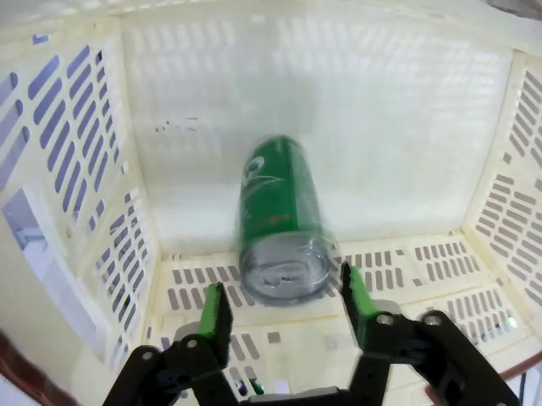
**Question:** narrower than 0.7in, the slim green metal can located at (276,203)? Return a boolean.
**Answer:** False

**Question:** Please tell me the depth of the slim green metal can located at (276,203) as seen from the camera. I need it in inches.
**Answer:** Depth: 6.5in.

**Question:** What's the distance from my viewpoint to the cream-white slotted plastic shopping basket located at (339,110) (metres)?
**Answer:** Its depth is about 0.242m.

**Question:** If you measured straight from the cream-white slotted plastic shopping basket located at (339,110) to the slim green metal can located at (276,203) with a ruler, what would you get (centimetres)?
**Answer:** Roughly 12.2cm in a straight line.

